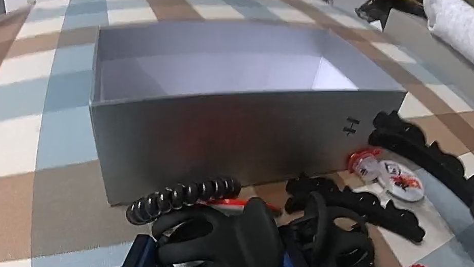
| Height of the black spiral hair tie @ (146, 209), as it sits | 42 mm |
